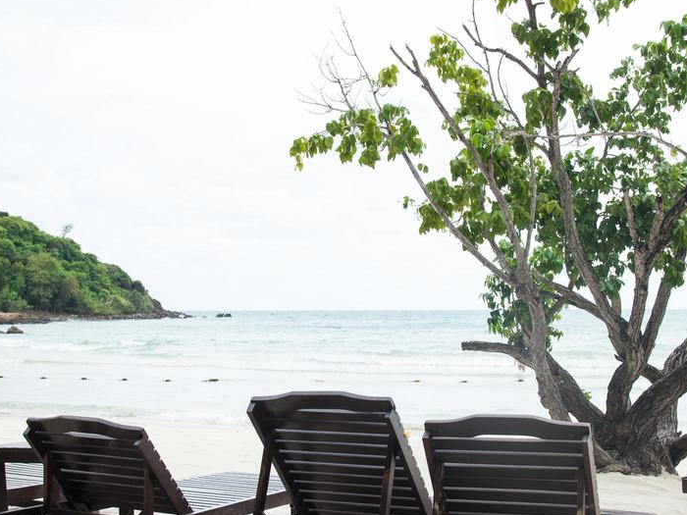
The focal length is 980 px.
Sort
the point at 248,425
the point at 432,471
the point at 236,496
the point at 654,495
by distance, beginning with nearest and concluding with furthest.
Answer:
the point at 432,471
the point at 236,496
the point at 654,495
the point at 248,425

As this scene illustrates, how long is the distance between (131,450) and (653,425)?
6.17 m

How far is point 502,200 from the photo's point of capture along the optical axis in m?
9.02

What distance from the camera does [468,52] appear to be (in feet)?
30.2

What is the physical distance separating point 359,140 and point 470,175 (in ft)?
3.70

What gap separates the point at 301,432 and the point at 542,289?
5600 mm

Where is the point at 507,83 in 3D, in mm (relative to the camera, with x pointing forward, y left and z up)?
(9409, -1571, 1644)

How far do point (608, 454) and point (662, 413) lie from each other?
0.67 m

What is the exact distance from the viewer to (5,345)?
151 feet

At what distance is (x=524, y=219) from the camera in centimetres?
984

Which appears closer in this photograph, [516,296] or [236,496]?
[236,496]

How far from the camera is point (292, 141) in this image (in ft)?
30.7

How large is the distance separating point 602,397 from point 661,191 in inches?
669

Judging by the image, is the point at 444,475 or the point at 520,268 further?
the point at 520,268

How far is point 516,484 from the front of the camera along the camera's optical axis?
4338mm

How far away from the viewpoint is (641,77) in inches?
387

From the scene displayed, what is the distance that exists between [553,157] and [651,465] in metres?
3.17

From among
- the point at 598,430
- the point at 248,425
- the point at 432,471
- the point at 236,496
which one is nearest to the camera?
the point at 432,471

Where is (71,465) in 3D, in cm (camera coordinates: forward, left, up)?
(527, 147, -113)

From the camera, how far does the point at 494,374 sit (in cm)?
3016

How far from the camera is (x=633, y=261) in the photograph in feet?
32.1

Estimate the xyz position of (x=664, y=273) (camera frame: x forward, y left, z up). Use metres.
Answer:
(9.88, -3.28, -0.16)

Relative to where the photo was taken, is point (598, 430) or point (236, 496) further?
point (598, 430)
